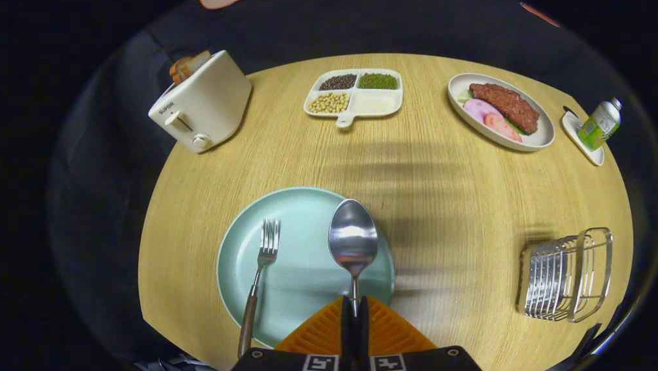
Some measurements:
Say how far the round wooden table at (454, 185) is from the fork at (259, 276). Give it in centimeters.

26.9 cm

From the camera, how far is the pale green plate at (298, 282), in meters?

0.210 m

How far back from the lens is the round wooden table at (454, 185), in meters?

0.228 m

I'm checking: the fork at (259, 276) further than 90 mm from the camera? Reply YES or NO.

YES

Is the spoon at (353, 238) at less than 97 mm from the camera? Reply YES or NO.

NO

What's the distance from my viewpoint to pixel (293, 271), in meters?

0.218 m

